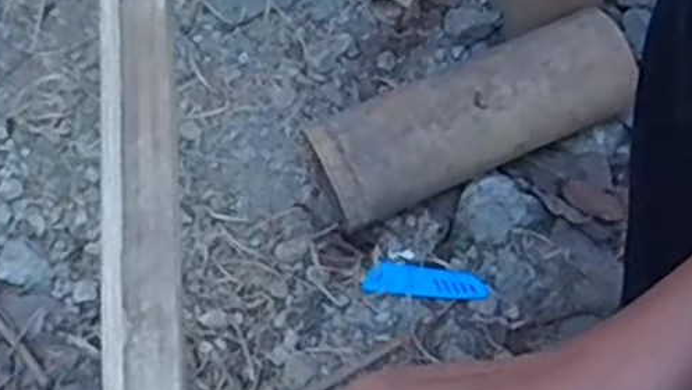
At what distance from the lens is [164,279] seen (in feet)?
0.916

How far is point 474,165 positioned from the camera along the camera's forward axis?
27.42 inches

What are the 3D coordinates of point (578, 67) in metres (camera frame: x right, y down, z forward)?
(0.183, -0.100, 0.694)

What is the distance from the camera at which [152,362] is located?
271mm

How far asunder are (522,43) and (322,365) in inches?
11.91

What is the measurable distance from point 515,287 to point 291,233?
7.47 inches

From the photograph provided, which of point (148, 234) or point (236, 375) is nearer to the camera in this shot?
point (148, 234)

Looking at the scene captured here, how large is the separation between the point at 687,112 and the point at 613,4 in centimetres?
41.2

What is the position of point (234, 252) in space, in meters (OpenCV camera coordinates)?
(-0.092, 0.048, 0.745)

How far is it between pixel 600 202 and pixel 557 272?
7.0 cm

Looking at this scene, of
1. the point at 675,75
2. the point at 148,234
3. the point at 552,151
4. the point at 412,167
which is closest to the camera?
the point at 148,234

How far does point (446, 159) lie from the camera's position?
26.95 inches

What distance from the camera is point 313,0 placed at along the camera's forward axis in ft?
2.672

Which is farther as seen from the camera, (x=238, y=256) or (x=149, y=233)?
(x=238, y=256)

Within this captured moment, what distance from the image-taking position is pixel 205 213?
2.494ft

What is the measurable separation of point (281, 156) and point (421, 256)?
14.9 cm

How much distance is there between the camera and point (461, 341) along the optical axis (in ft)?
2.273

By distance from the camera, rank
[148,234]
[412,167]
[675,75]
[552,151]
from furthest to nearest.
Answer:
[552,151] → [412,167] → [675,75] → [148,234]

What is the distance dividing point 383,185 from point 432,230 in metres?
0.084

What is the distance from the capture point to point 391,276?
726 mm

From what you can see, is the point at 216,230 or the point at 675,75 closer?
the point at 675,75

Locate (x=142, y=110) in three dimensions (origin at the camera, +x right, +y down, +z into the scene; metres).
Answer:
(-0.065, -0.027, 0.291)

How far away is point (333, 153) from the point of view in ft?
2.202
